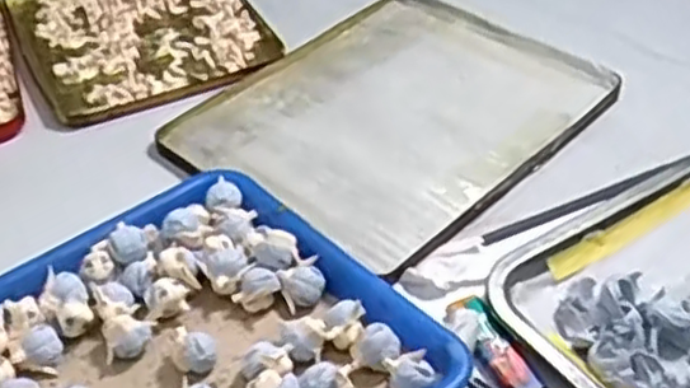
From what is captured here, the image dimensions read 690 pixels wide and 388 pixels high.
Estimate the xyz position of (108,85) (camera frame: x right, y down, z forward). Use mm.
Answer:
(-190, -87, 706)

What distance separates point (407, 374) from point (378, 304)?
0.185 ft

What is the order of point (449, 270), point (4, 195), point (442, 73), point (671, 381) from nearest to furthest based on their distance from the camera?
point (671, 381) < point (449, 270) < point (4, 195) < point (442, 73)

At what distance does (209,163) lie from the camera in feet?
2.074

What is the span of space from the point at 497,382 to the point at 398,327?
0.208ft

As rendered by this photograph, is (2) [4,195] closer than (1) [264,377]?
No

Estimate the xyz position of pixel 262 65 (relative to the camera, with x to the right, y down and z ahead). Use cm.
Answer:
(-6.8, -10.5, 72.1)

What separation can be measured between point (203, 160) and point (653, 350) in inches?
13.07

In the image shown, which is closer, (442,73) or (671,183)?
(671,183)

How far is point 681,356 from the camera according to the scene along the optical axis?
1.620 ft

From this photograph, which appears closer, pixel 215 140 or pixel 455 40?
pixel 215 140

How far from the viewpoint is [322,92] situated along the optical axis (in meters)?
0.698

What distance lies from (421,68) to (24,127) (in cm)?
31.3

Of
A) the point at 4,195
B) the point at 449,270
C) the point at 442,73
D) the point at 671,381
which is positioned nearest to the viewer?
the point at 671,381

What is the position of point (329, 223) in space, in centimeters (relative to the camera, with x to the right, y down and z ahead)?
(-1.0, 2.0, 58.3)

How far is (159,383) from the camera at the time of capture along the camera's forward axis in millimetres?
492

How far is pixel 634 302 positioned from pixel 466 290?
9.8 centimetres

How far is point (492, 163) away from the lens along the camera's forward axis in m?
0.618

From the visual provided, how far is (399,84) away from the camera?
0.695 metres

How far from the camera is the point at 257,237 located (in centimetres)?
54.9

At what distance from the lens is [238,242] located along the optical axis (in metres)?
0.551

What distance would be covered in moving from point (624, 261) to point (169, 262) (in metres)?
0.277

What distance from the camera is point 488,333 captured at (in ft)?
1.659
